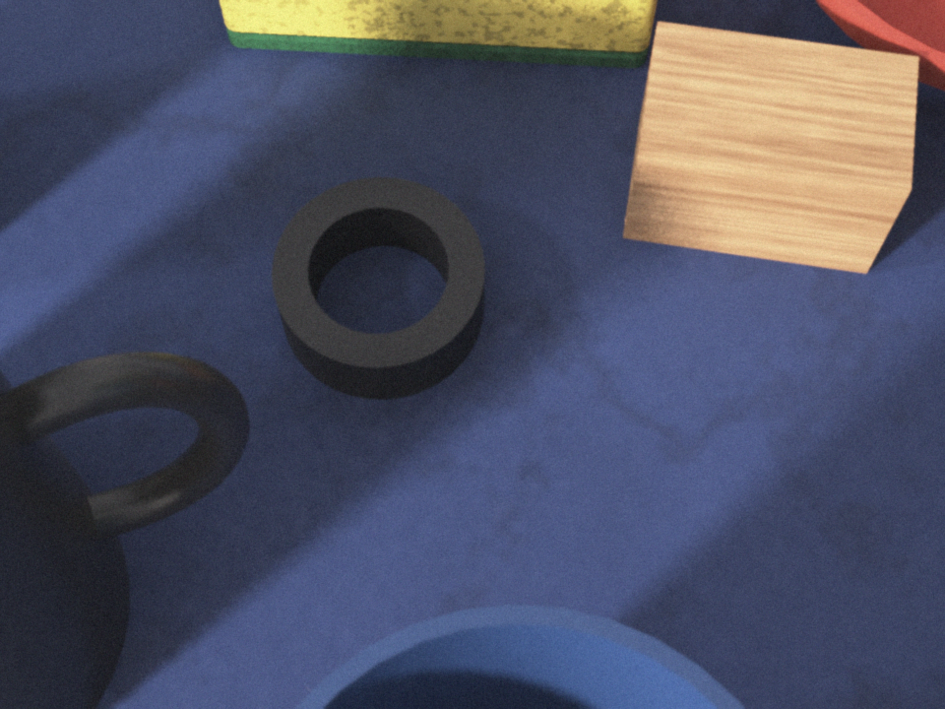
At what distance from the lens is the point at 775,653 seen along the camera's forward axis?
321 mm

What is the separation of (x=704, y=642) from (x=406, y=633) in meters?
0.116

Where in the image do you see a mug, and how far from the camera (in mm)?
(77, 527), 284 mm

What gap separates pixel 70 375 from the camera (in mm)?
251

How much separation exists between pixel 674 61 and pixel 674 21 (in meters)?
0.057

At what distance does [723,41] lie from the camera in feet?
1.101

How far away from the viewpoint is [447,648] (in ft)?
0.752

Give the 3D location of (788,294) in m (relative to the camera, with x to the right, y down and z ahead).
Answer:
(0.076, -0.014, 0.355)

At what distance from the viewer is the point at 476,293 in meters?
0.334

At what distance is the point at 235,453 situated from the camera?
0.958 ft

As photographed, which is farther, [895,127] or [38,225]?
[38,225]

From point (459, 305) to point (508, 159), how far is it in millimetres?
54

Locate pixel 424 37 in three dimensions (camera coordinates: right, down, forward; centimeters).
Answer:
(-1.2, -8.0, 37.3)

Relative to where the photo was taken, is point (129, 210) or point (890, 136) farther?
point (129, 210)

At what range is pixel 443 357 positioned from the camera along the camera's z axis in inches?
13.18

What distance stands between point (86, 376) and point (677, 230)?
0.157 metres

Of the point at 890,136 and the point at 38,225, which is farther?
the point at 38,225

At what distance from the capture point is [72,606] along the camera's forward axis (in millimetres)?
282
